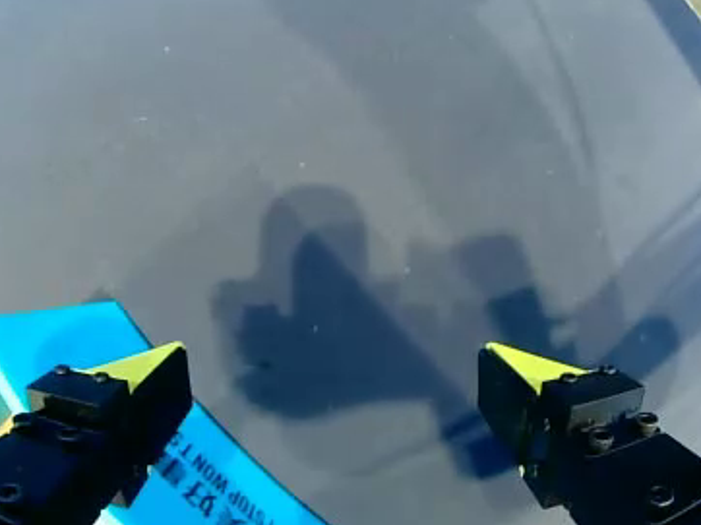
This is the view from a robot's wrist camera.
(1) Is it more than 0.2 m from the camera to the point at [304, 390]? True or false?
Solution: True.
(2) Is it more than 0.1 m from the camera to the point at [403, 126]? True or false?
Solution: True.
(3) Is it more than 0.7 m from the camera to the point at [653, 409]? True or false?
Solution: False.
(4) Is it more than 0.6 m from the camera to the point at [161, 322]? True or false?
Solution: False.
(5) Is it more than 0.6 m from the camera to the point at [440, 326]? True or false?
Solution: False.
(6) Is it more than 0.55 m from the camera to the point at [343, 219]? True or false?
Solution: False.
(7) What is the distance between the camera and the point at [8, 308]? (Unit: m) Round it. Leave out the unit.
Solution: 0.26
(8) If you measured straight from the point at [304, 390] to the point at [440, 326] with a ruler, what would you get? (Unit: m) Round it. Leave out the unit.
Solution: 0.10
